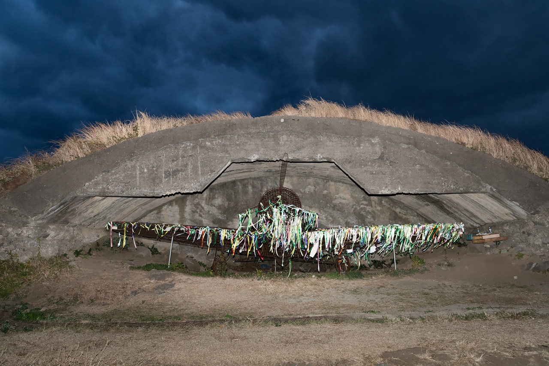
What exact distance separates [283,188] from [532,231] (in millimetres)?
5555

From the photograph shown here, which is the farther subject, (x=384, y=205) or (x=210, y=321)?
(x=384, y=205)

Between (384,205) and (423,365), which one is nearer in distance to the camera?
(423,365)

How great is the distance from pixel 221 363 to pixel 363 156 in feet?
17.3

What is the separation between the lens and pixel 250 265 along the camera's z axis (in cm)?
949

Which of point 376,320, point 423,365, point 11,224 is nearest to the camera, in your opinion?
point 423,365

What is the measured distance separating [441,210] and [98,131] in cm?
837

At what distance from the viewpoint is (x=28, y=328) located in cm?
513

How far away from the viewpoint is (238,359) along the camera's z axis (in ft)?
12.6

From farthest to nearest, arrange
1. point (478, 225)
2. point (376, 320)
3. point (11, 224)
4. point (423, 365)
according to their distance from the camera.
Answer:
point (478, 225) > point (11, 224) > point (376, 320) > point (423, 365)

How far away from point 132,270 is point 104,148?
2.72 metres

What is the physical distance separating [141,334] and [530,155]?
352 inches

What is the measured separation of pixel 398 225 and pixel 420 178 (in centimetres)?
112

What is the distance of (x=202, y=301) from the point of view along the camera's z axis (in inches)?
247

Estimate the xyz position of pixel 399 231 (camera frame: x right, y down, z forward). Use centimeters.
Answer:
(273, 105, 788)

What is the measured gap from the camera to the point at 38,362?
389 cm

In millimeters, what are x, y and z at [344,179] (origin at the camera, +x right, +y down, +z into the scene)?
(1815, -100, 9367)

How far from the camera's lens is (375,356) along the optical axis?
150 inches

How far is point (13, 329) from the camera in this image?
5125 mm

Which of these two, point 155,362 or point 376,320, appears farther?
point 376,320

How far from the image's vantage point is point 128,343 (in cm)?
438

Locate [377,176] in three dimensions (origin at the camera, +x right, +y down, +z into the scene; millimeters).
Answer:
(2180, -127, 7680)

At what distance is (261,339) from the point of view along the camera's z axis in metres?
4.41
